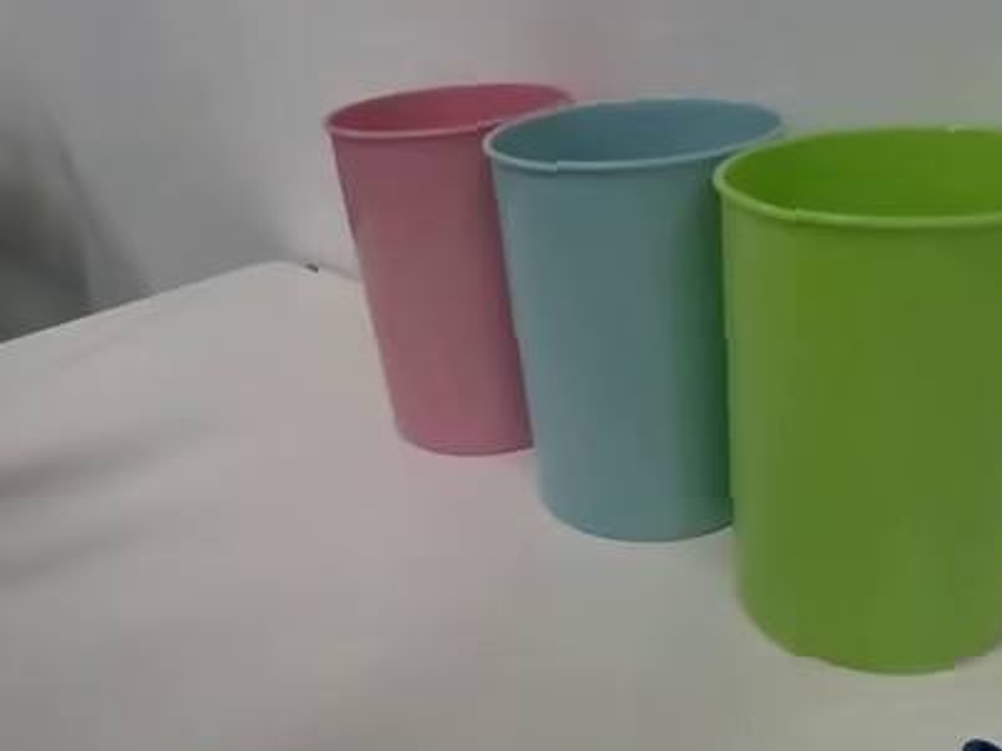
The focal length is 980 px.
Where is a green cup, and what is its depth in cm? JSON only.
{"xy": [896, 351], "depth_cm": 38.2}
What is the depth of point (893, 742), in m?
0.432
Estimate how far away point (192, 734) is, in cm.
47.3
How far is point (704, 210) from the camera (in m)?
0.475
